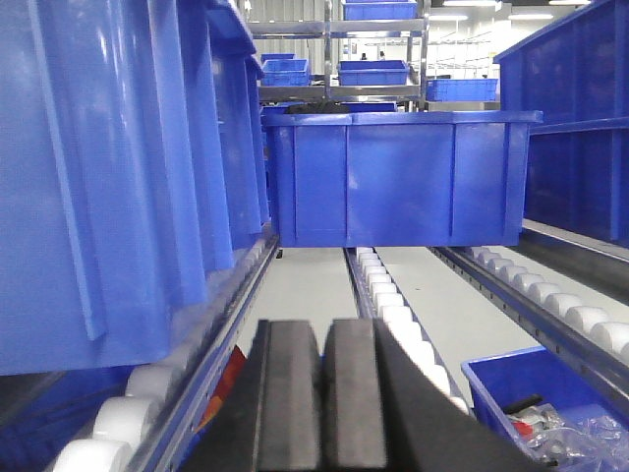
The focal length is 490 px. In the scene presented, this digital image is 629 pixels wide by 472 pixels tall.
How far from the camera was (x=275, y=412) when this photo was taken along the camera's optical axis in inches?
3.17

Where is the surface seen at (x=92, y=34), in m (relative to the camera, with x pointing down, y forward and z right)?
(-0.075, 0.198, -0.088)

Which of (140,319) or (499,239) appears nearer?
(140,319)

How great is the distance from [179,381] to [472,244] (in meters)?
0.436

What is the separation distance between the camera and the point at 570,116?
2.174 ft

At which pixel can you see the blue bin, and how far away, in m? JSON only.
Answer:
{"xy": [98, 167], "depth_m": 0.210}

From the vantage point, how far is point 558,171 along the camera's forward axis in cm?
69.9

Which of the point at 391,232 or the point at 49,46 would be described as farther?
the point at 391,232

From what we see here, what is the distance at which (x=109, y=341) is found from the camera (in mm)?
224

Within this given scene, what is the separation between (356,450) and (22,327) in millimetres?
193

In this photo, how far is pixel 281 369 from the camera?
0.297 feet

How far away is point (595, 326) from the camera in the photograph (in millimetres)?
329

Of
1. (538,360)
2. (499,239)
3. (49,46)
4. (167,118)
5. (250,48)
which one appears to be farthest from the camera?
(538,360)

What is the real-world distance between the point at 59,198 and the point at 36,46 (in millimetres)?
60

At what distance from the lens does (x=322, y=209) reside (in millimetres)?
614

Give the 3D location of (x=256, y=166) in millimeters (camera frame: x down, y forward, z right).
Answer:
(-64, 583, -65)

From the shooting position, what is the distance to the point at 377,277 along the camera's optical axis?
557 mm

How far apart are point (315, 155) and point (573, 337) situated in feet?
1.167
